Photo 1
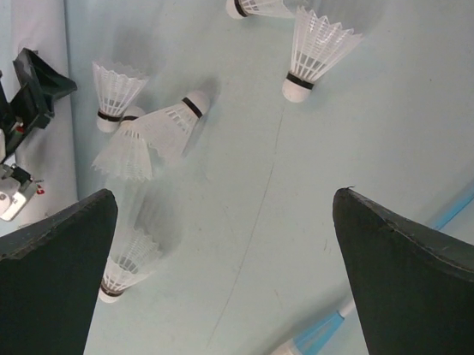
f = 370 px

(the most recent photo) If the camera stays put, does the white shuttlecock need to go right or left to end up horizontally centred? left
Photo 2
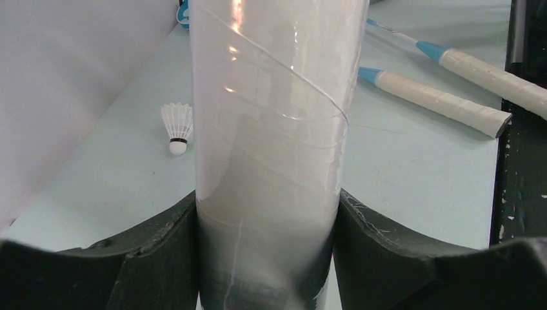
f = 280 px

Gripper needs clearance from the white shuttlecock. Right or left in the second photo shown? right
